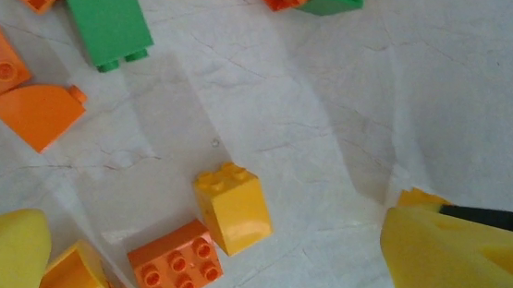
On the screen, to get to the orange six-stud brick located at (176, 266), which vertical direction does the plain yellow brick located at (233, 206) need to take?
down

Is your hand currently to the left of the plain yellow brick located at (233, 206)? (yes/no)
yes

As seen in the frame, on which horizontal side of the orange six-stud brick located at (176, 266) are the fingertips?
right

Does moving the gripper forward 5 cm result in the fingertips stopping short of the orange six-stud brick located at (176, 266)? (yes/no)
yes

